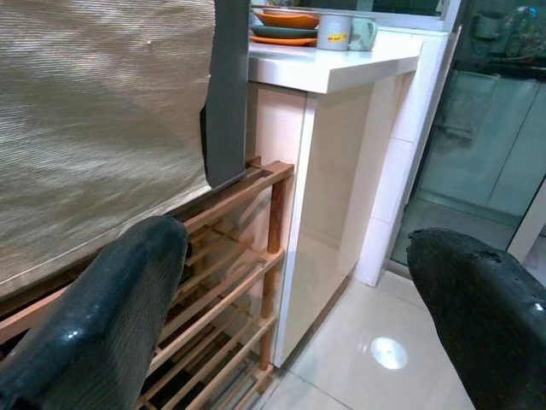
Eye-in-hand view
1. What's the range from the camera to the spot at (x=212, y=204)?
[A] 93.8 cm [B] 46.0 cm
[B] 46.0 cm
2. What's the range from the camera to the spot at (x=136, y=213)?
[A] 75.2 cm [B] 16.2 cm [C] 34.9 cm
[C] 34.9 cm
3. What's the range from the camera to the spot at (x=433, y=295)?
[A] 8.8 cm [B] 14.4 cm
[A] 8.8 cm
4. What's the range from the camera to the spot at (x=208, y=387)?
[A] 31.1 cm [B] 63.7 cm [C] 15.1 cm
[B] 63.7 cm
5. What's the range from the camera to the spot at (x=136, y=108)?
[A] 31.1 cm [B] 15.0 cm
[A] 31.1 cm
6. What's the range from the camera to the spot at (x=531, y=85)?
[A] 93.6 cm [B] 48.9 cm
[A] 93.6 cm
